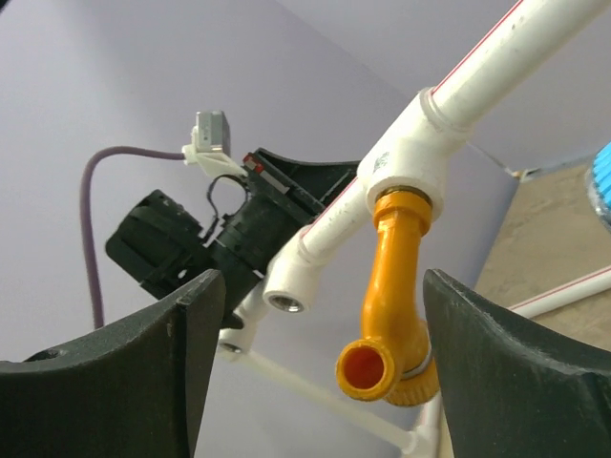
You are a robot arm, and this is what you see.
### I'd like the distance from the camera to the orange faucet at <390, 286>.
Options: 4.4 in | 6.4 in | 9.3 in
6.4 in

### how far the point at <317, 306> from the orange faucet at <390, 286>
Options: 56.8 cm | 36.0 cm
56.8 cm

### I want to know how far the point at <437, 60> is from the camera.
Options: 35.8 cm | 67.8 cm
67.8 cm

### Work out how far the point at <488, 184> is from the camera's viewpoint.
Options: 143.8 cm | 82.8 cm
82.8 cm

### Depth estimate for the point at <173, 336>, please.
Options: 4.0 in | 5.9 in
4.0 in

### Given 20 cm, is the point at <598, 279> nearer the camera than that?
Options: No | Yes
No

